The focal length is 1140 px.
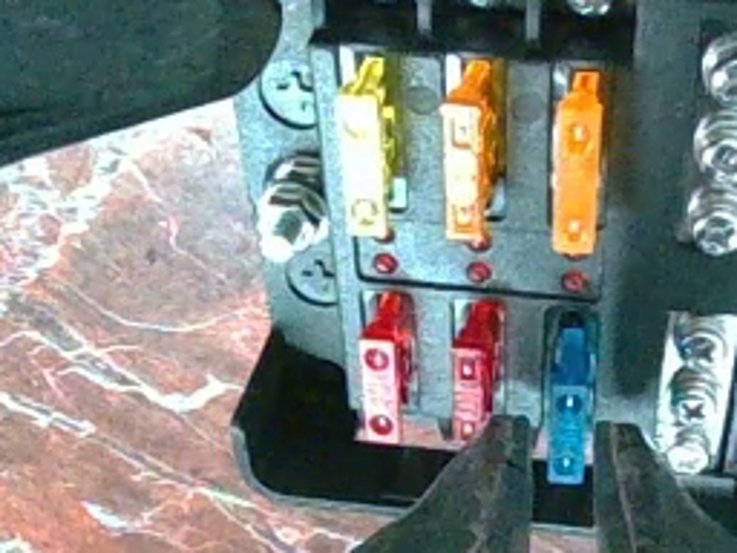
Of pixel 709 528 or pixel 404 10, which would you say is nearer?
pixel 709 528

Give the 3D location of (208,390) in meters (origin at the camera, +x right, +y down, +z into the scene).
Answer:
(-0.028, 0.020, 0.209)

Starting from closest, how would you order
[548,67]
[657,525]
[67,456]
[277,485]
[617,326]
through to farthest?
[657,525] → [548,67] → [617,326] → [277,485] → [67,456]

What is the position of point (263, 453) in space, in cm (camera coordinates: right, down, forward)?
(-1.5, 2.6, 17.0)

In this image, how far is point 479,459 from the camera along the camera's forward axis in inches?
4.64

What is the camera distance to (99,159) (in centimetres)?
18.4

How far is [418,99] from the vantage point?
0.13m

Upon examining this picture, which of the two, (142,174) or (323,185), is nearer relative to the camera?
(323,185)

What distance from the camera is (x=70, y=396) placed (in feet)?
0.72

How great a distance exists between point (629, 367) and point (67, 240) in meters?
0.10

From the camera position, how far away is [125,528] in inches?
9.48

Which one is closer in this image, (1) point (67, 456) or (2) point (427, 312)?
(2) point (427, 312)

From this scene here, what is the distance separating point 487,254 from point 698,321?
29mm

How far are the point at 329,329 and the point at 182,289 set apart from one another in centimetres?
3.3

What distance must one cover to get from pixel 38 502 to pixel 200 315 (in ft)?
0.23

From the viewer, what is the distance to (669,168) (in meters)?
0.13

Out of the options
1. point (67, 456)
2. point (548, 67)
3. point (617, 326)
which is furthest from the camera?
point (67, 456)

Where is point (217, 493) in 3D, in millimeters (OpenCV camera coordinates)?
(-29, 42, 227)

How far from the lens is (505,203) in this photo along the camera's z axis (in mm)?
139

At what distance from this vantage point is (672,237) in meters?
0.14

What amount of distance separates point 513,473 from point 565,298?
36mm

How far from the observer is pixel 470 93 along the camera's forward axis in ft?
0.41
